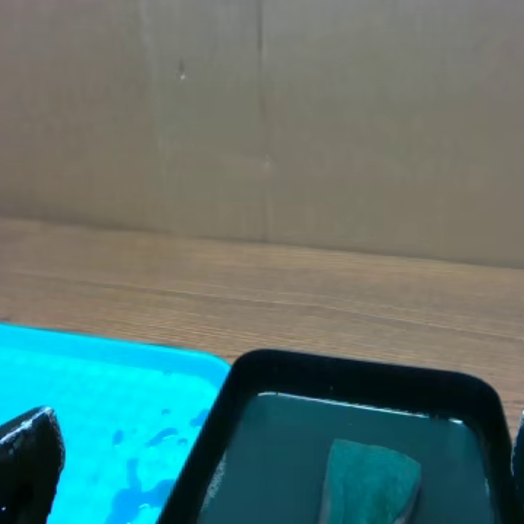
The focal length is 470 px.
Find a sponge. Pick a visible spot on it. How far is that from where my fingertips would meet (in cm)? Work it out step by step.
Where the fingertips would meet: at (284, 433), depth ~ 9.5 cm
Sponge: at (370, 481), depth ~ 26.3 cm
Ahead = object depth - fingertip depth = 26.3 - 9.5 = 16.8 cm
Right of the fingertips ~ 4.8 cm
Down from the fingertips ~ 8.9 cm
Straight-line distance = sqrt(ahead**2 + right**2 + down**2) = sqrt(16.8**2 + 4.8**2 + 8.9**2) = 19.6 cm
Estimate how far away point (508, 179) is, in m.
0.548
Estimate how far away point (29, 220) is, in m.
0.749
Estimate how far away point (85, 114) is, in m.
0.641
